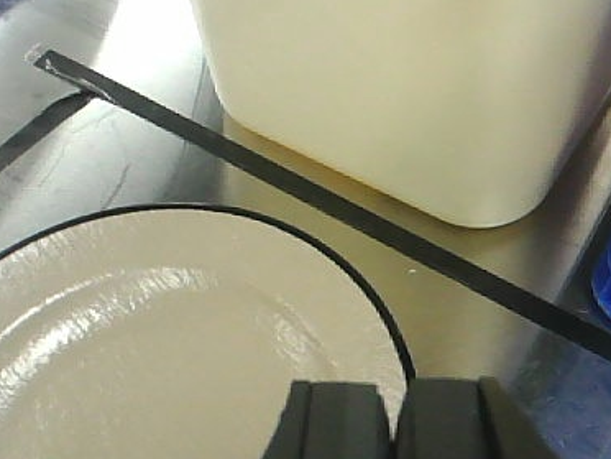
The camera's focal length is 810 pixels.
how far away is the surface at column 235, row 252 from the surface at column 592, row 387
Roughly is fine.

0.19 meters

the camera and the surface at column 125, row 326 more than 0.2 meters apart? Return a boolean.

true

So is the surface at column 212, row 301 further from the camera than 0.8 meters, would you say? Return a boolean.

false

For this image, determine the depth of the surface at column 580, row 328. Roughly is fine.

0.43 meters

